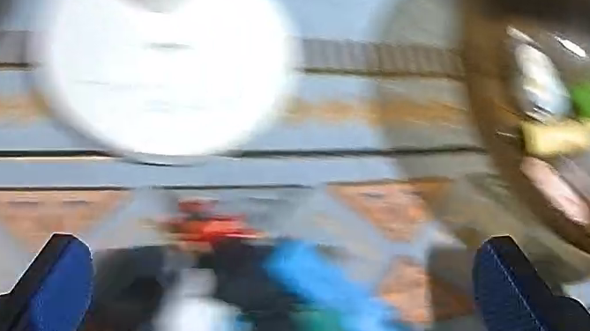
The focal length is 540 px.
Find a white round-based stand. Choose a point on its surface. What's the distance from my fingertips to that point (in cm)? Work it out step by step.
Where the fingertips would meet: pixel (276, 233), depth: about 13.1 cm
White round-based stand: pixel (182, 84), depth: about 30.8 cm
Forward = object depth - fingertip depth = 30.8 - 13.1 = 17.7 cm
Right of the fingertips: about -5.4 cm
Down from the fingertips: about -4.0 cm
Distance = sqrt(forward^2 + right^2 + down^2) = sqrt(17.7^2 + (-5.4)^2 + (-4.0)^2) = 18.9 cm
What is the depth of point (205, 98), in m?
0.31
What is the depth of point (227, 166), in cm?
30.6
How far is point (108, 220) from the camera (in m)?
0.27
